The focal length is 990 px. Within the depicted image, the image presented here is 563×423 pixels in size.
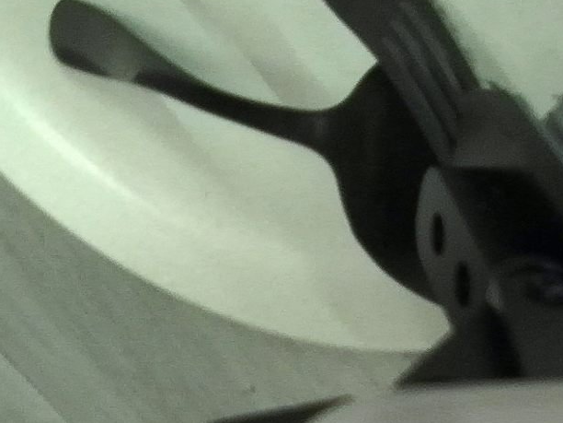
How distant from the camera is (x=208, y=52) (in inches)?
11.03

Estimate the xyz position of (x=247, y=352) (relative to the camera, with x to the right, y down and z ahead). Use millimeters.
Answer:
(-14, 54, 388)

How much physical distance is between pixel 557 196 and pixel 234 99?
0.487ft

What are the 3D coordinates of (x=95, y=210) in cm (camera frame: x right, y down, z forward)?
(-6.2, 0.0, 32.7)

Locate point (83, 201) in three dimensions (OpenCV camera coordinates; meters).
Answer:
(-0.067, -0.003, 0.328)

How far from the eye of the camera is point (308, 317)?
303 mm

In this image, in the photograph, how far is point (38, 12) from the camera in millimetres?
309

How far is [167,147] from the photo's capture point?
1.055 ft

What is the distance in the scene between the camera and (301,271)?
0.306 metres

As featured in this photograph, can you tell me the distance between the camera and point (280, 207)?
1.007 feet

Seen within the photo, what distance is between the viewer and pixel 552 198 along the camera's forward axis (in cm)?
13.0

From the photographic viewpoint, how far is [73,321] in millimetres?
449

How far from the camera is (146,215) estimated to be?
32.6 cm
